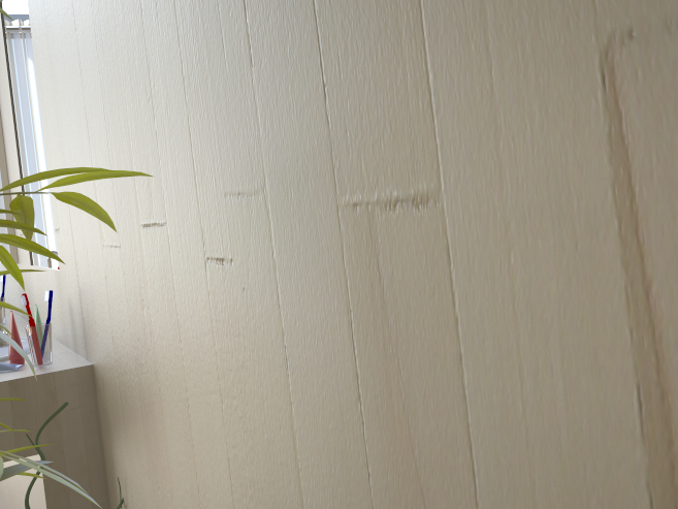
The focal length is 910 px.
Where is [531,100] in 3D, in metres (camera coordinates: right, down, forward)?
(0.12, -0.09, 0.55)

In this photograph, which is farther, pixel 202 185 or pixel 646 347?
pixel 202 185

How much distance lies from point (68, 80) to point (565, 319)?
1.69 metres

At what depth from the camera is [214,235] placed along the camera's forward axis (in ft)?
3.88

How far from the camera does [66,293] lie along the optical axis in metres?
2.43

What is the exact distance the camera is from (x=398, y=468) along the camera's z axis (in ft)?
2.58

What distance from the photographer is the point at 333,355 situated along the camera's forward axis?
880 millimetres

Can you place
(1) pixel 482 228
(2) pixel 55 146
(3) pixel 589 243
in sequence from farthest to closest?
(2) pixel 55 146
(1) pixel 482 228
(3) pixel 589 243

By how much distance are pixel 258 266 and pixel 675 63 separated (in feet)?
2.19

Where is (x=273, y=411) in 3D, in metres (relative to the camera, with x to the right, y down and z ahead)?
(-0.07, 0.18, 1.06)

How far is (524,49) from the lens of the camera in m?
0.54

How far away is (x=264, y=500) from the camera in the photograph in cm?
113

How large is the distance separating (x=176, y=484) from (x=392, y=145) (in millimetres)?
1000

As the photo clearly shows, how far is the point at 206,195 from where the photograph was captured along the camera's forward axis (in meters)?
1.19

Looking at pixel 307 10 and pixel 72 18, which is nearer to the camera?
pixel 307 10

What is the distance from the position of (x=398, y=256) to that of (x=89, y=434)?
5.33 ft

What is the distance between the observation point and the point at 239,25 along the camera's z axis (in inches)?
39.2

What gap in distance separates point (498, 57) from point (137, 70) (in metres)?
0.98

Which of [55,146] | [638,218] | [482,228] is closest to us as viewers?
[638,218]

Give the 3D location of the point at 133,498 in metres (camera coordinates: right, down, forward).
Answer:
(-0.41, 0.49, 1.92)

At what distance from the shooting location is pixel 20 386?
2.11m

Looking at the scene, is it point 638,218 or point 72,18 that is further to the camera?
point 72,18

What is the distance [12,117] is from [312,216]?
2447mm
